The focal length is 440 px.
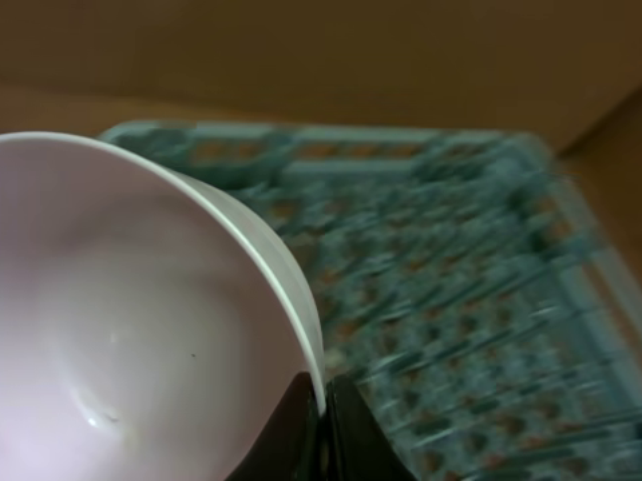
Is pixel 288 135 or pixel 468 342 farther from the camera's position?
pixel 468 342

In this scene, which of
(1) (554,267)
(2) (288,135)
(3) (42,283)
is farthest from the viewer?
(1) (554,267)

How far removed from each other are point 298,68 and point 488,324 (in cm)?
34.3

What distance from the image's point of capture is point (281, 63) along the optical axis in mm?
464

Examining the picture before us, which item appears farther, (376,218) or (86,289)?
(376,218)

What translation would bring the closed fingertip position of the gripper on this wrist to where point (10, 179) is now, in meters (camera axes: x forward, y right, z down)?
(0.022, -0.085, -0.051)

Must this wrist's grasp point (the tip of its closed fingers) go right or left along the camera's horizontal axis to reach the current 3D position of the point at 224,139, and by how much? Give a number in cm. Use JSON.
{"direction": "left", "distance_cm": 8.1}

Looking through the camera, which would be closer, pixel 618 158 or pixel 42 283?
pixel 42 283

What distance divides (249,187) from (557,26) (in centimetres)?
39.1

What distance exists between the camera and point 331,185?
436 millimetres

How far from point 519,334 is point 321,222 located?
0.24 m

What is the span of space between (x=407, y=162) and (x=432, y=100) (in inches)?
5.41

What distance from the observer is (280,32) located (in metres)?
0.43

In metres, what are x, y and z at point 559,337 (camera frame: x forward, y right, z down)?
(0.480, 0.266, 0.108)

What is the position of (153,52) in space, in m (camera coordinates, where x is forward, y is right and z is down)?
(0.428, -0.166, -0.187)

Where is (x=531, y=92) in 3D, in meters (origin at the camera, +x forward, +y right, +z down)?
(0.573, 0.280, -0.197)

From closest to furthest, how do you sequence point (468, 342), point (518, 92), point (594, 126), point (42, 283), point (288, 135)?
point (42, 283) → point (288, 135) → point (468, 342) → point (518, 92) → point (594, 126)

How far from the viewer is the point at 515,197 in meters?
0.54

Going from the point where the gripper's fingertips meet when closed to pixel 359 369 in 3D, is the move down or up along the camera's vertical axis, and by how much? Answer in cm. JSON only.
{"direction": "down", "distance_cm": 7.9}

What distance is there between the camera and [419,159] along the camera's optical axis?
1.555ft

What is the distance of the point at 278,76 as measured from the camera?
48.0cm

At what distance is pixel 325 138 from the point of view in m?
0.41

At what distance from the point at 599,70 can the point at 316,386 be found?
0.65 metres

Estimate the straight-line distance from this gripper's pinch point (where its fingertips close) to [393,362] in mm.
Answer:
319

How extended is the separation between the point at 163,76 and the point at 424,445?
0.44 meters

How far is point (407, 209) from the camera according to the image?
0.48 meters

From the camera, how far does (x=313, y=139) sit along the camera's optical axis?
0.41 meters
